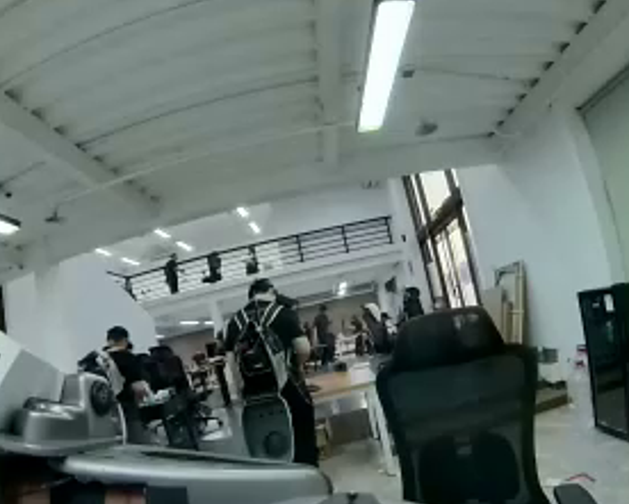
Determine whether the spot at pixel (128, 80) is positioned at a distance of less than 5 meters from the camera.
yes
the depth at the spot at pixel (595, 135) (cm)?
Estimated at 241.4 centimeters.
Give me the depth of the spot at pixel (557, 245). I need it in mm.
I'd estimate 2908 millimeters.
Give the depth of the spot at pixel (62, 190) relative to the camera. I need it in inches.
Estimated at 111.5 inches.
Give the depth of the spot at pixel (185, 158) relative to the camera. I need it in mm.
Estimated at 2808 millimeters.
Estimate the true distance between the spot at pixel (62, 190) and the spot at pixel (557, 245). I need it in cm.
461.3 centimeters
